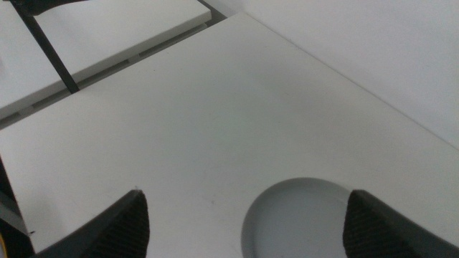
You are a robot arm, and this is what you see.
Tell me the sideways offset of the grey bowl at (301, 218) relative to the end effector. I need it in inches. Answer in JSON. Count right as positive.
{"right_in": 3.8}
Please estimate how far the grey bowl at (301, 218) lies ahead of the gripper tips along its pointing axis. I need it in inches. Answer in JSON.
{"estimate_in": 11.5}
